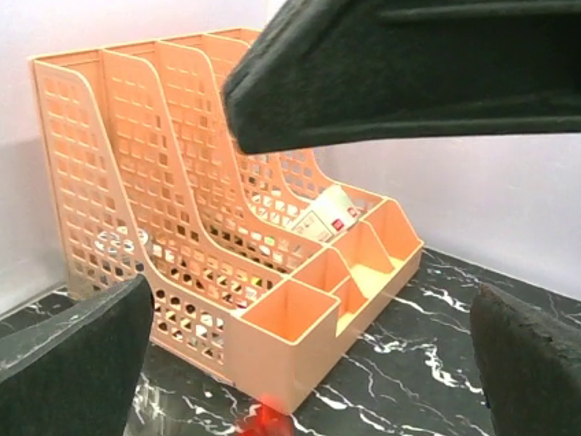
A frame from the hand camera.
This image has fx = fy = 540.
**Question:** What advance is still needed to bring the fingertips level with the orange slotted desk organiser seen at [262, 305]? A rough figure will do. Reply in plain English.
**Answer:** Around 0.20 m to go.

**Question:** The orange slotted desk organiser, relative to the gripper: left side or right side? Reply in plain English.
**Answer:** Left, that's it.

